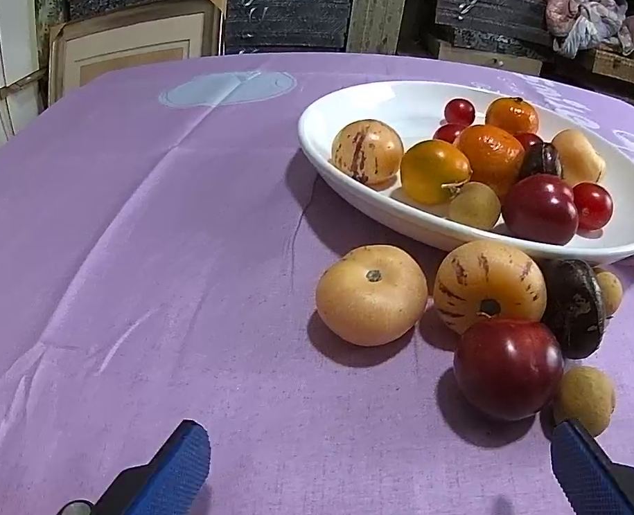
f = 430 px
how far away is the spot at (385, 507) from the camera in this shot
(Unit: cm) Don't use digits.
twelve centimetres
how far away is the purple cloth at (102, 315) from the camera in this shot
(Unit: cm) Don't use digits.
nineteen centimetres
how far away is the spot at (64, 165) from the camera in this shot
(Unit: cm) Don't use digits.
thirty-three centimetres
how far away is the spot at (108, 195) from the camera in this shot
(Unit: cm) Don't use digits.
twenty-eight centimetres
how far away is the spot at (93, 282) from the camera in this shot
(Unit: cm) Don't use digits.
twenty-one centimetres
